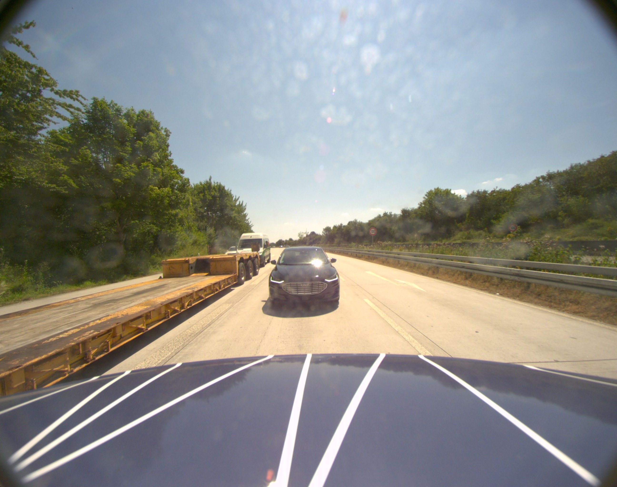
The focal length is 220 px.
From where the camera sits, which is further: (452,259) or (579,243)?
(579,243)

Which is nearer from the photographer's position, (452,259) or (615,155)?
(452,259)

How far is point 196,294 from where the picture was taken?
5.35m

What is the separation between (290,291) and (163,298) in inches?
118

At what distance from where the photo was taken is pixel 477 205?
29.6 meters

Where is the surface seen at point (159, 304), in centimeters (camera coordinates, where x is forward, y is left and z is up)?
(450, 312, -122)

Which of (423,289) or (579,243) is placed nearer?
(423,289)

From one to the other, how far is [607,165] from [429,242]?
18.4m

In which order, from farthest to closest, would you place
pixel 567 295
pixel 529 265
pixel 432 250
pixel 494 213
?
pixel 494 213
pixel 432 250
pixel 529 265
pixel 567 295

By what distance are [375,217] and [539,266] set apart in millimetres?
54946

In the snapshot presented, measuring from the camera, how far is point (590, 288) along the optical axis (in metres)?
4.29

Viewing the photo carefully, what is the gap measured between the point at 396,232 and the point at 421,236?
7.63m

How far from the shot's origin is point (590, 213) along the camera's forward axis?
61.9 ft

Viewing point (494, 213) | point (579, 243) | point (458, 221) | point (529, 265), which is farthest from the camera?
point (458, 221)

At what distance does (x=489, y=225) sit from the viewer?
87.2 ft

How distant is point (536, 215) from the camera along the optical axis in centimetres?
2140

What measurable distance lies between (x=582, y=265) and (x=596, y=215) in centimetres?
1980

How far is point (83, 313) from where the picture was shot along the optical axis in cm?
417

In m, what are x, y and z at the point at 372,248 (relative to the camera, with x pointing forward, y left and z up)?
(20.04, -5.79, -0.26)

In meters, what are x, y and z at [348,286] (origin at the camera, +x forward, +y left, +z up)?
(8.38, -1.50, -1.56)

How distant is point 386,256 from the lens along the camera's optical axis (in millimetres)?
15094

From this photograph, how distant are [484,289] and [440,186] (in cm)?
3733

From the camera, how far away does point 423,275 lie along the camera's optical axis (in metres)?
9.88
